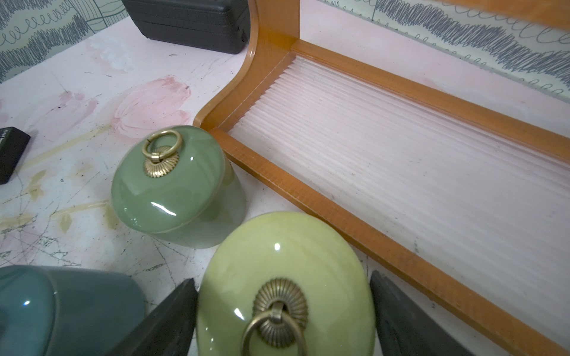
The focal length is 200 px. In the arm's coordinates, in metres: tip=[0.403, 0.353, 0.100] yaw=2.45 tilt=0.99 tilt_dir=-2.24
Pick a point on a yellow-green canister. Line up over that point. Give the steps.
Yellow-green canister: at (286, 256)
Where the gripper would land: (283, 287)
Gap right in the picture ≈ 0.002 m
Gap up in the picture ≈ 0.012 m
Picture right, in the arm's axes = (cos(yaw), sin(yaw)) = (cos(2.45), sin(2.45)) = (-0.770, 0.638)
Picture up, in the arm's axes = (-sin(yaw), cos(yaw)) = (-0.638, -0.770)
Move = gap right × picture right + gap up × picture up = 0.002 × (-0.770, 0.638) + 0.012 × (-0.638, -0.770) = (-0.009, -0.008) m
New position = tip + move = (0.403, 0.353) + (-0.009, -0.008) = (0.394, 0.345) m
Distance to move = √((-0.009)² + (-0.008)²) = 0.012 m
Lined up already (within 0.02 m)? 0.012 < 0.02, so yes
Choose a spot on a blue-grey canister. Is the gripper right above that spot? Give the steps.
Blue-grey canister: at (62, 305)
Where the gripper would land: (283, 287)
Gap right in the picture ≈ -0.120 m
Gap up in the picture ≈ -0.007 m
Picture right, in the arm's axes = (cos(yaw), sin(yaw)) = (cos(2.45), sin(2.45)) = (-0.770, 0.638)
Picture up, in the arm's axes = (-sin(yaw), cos(yaw)) = (-0.638, -0.770)
Move = gap right × picture right + gap up × picture up = -0.120 × (-0.770, 0.638) + (-0.007) × (-0.638, -0.770) = (0.097, -0.071) m
New position = tip + move = (0.403, 0.353) + (0.097, -0.071) = (0.500, 0.282) m
Distance to move = √(0.097² + (-0.071)²) = 0.120 m
Lined up (within 0.02 m)? 0.120 ≥ 0.02, so no
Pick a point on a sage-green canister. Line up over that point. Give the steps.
Sage-green canister: at (172, 184)
Where the gripper would land: (283, 287)
Gap right in the picture ≈ -0.066 m
Gap up in the picture ≈ 0.050 m
Picture right, in the arm's axes = (cos(yaw), sin(yaw)) = (cos(2.45), sin(2.45)) = (-0.770, 0.638)
Picture up, in the arm's axes = (-sin(yaw), cos(yaw)) = (-0.638, -0.770)
Move = gap right × picture right + gap up × picture up = -0.066 × (-0.770, 0.638) + 0.050 × (-0.638, -0.770) = (0.019, -0.081) m
New position = tip + move = (0.403, 0.353) + (0.019, -0.081) = (0.422, 0.272) m
Distance to move = √(0.019² + (-0.081)²) = 0.083 m
Lined up already (within 0.02 m)? 0.083 ≥ 0.02, so no
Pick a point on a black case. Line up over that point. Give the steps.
Black case: at (191, 21)
Where the gripper would land: (283, 287)
Gap right in the picture ≈ -0.131 m
Gap up in the picture ≈ 0.311 m
Picture right, in the arm's axes = (cos(yaw), sin(yaw)) = (cos(2.45), sin(2.45)) = (-0.770, 0.638)
Picture up, in the arm's axes = (-sin(yaw), cos(yaw)) = (-0.638, -0.770)
Move = gap right × picture right + gap up × picture up = -0.131 × (-0.770, 0.638) + 0.311 × (-0.638, -0.770) = (-0.098, -0.323) m
New position = tip + move = (0.403, 0.353) + (-0.098, -0.323) = (0.305, 0.030) m
Distance to move = √((-0.098)² + (-0.323)²) = 0.338 m
Lined up already (within 0.02 m)? 0.338 ≥ 0.02, so no
